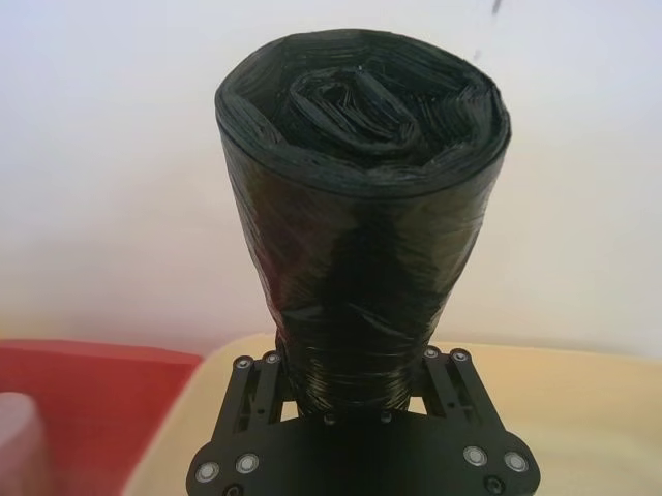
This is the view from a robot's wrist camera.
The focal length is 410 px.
Could you estimate how far pixel (x=366, y=246) is from the camera?
Roughly 7.4 centimeters from the viewpoint.
Give the pixel coordinates of the garbage bag. Write "can't see it" for anything that's not in the picture.
(x=362, y=207)
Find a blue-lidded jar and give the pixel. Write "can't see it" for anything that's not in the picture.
can't see it
